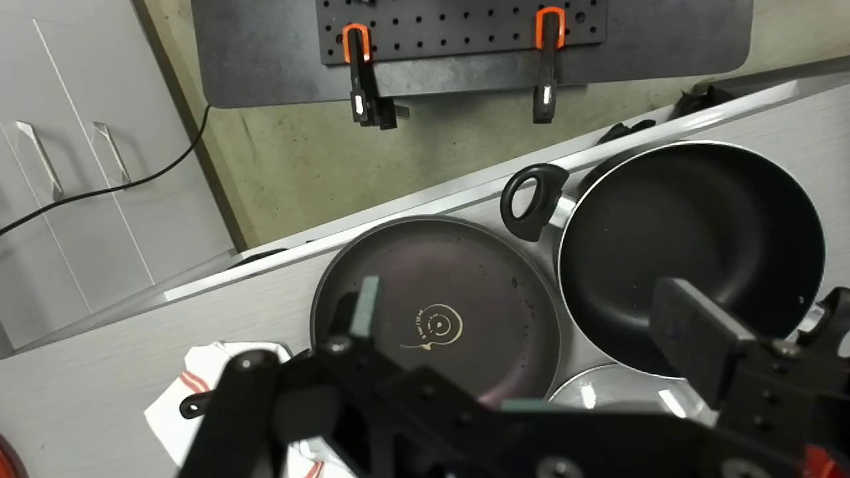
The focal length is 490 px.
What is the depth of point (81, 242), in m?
1.074
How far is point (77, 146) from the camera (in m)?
1.136
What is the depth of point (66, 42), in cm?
119.0
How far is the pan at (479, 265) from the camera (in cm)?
59.2
